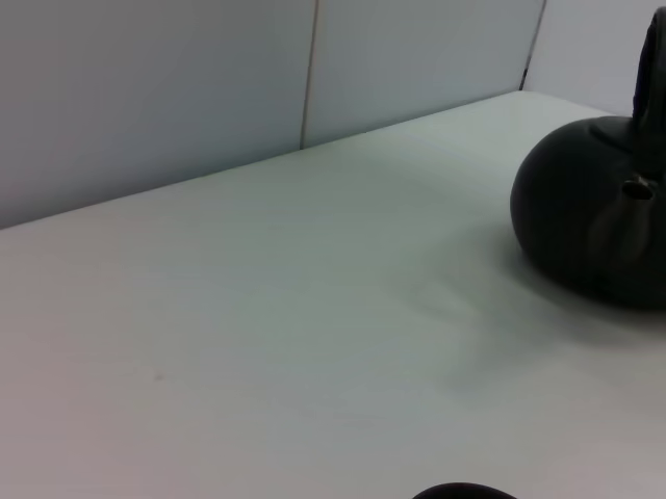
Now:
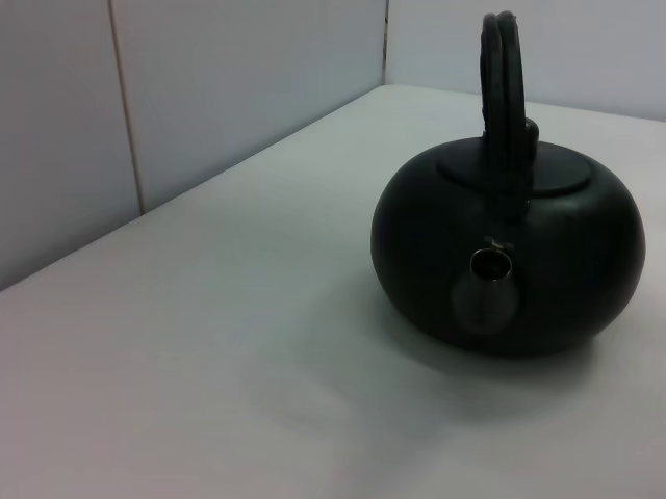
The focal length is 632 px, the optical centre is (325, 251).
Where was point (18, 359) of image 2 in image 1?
[207, 227]
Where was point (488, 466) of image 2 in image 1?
[593, 375]
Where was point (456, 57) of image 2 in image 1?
[599, 74]
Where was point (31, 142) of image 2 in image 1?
[240, 64]
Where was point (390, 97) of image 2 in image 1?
[528, 101]
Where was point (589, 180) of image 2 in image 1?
out of view
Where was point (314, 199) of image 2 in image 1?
[452, 165]
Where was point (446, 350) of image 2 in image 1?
[564, 293]
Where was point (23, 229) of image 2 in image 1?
[217, 135]
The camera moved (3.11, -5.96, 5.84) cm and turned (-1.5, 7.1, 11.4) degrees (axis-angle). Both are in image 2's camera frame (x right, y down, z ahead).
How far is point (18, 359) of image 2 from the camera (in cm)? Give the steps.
Same point in image 1: (207, 227)
Lens distortion: small
Corrected for the turn = (207, 227) rotated by (1.5, -7.1, -11.4) degrees = (120, 242)
Parallax in y = 242 - 359 = -117 px
Pixels from centre = 242 - 251 = -9 px
Depth = (focal length × move down - pixels from centre × move ahead) / parallax = (632 × (-5.96) - (-9) × 5.84) / (-117) = (-3766.72 - (-52.56)) / (-117) = -3714.16 / (-117) = 31.7 cm
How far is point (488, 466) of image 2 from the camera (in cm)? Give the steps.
Same point in image 1: (593, 375)
Lens distortion: small
Corrected for the turn = (593, 375) rotated by (1.5, -7.1, -11.4) degrees = (521, 308)
Parallax in y = 308 - 466 = -158 px
Pixels from centre = 308 - 251 = 57 px
Depth = (focal length × move down - pixels from centre × move ahead) / parallax = (632 × (-5.96) - 57 × 5.84) / (-158) = (-3766.72 - 332.88) / (-158) = -4099.6 / (-158) = 25.9 cm
